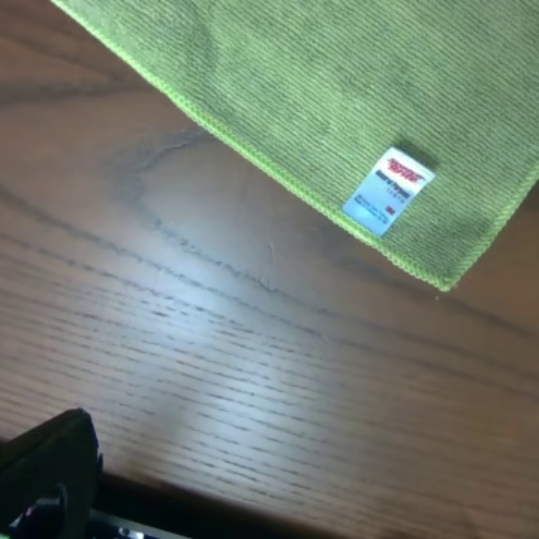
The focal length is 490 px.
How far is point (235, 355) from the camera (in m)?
0.237
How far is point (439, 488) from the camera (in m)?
0.243
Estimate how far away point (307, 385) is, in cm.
23.7
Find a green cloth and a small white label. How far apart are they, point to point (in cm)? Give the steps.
Green cloth: at (321, 81), depth ≈ 19.9 cm
Small white label: at (397, 178), depth ≈ 20.4 cm
Offset across the image ≈ 5.1 cm
Depth offset = 20.4 - 19.9 = 0.5 cm
Straight-line distance = √(offset across the image² + depth offset²) = √(5.1² + 0.5²) = 5.1 cm
